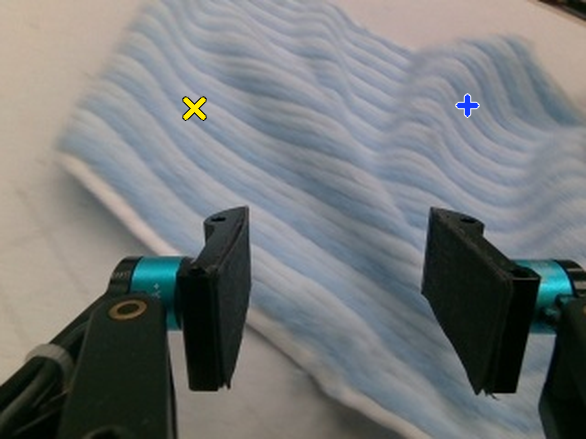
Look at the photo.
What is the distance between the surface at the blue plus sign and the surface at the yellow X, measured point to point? 6.2in
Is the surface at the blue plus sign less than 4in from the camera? no
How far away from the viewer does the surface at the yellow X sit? 7.6in
